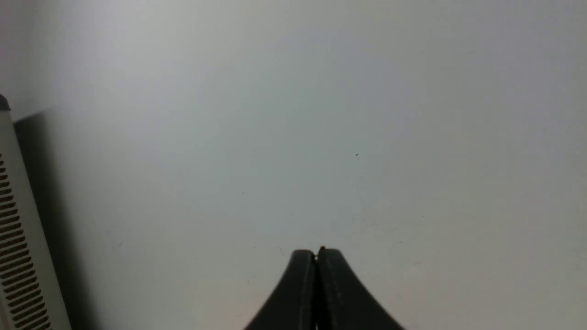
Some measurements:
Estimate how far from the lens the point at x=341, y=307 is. About 8.3 centimetres.
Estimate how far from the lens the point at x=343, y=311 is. About 8.2 centimetres.
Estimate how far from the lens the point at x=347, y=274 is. About 9.8 centimetres.
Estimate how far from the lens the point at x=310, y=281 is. About 9.5 centimetres.
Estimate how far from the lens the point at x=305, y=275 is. About 9.6 centimetres.
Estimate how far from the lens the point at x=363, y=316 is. About 7.9 centimetres.
